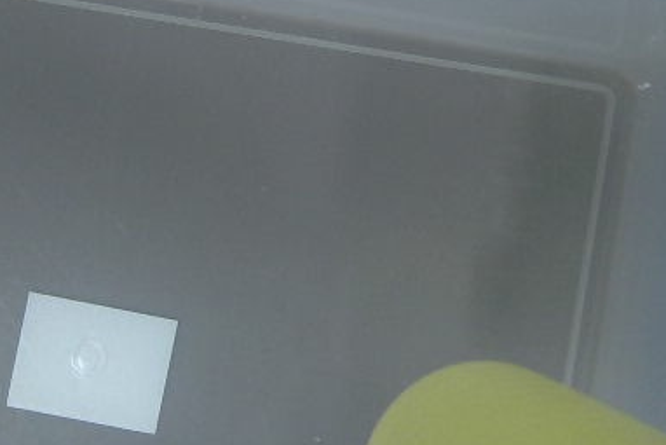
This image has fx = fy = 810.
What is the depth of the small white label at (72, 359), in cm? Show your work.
Real size ~ 4.5 cm
Edges: (18, 349), (166, 377)
Size in pixels = sqrt((166 - 18)**2 + (377 - 349)**2) = 151 px
Depth = focal length * real size / size in pixels = 810 * 4.5 / 151 = 24.1 cm
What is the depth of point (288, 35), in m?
0.242
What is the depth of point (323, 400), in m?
0.245
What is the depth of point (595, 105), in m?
0.246
